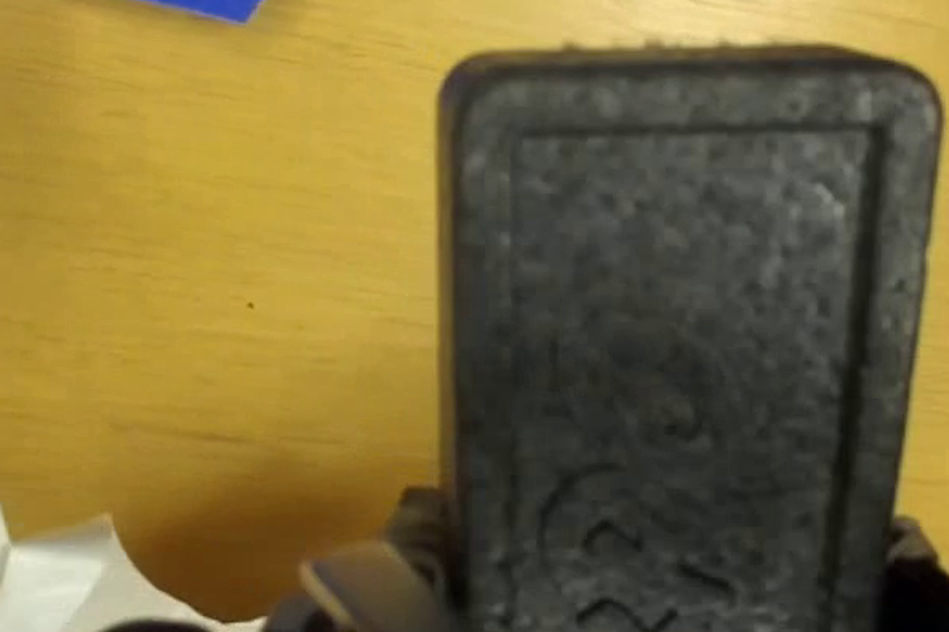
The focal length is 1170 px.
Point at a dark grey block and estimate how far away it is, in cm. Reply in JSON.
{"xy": [688, 191], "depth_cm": 12.1}
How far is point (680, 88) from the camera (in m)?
0.118
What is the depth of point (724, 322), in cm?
12.6
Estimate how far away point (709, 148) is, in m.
0.120
